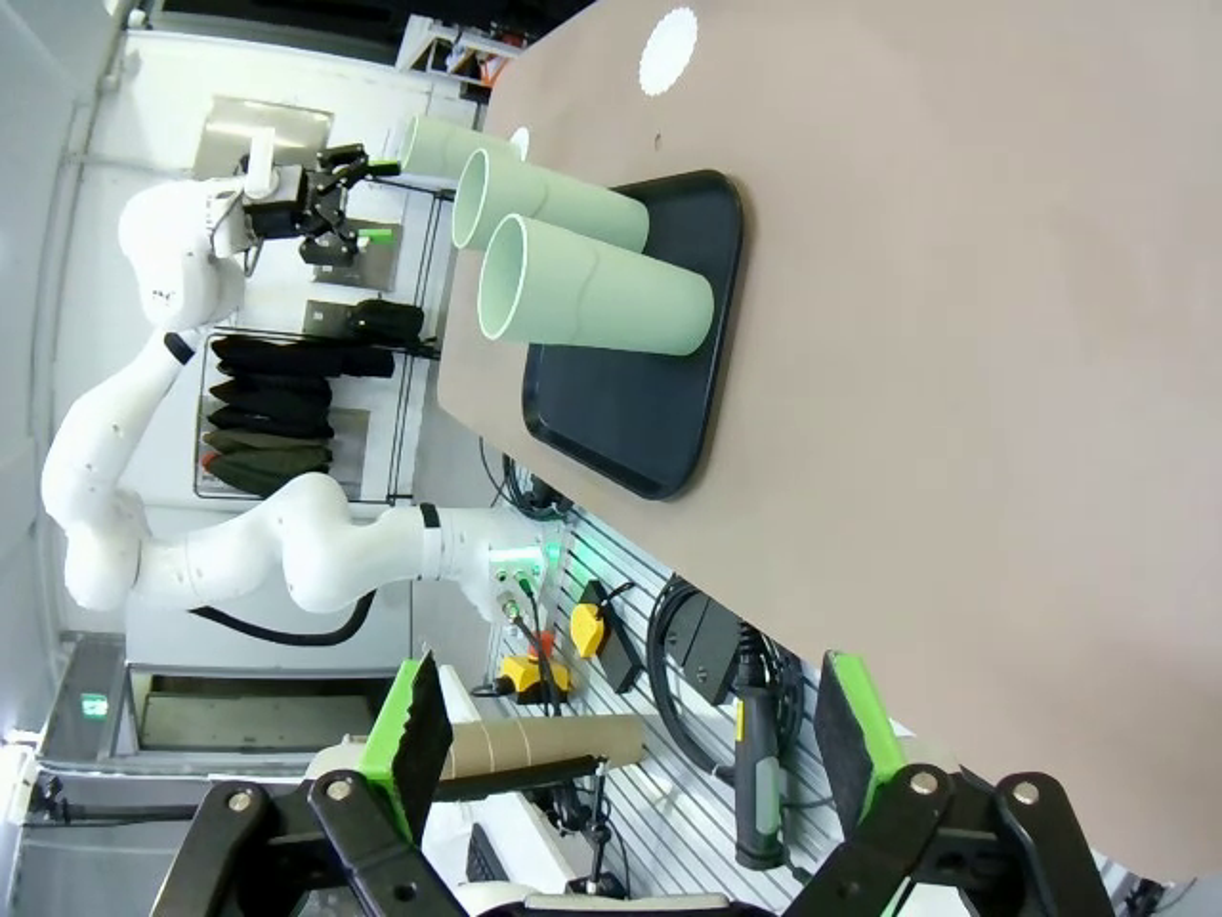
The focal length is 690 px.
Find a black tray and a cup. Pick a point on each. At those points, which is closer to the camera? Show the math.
Black tray: pixel (621, 411), depth ≈ 61.9 cm
Cup: pixel (558, 285), depth ≈ 43.1 cm
Depths: 43.1 < 61.9
Closer: cup
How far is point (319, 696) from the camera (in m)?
5.05
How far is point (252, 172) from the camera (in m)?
0.61
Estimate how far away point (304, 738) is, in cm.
473.5
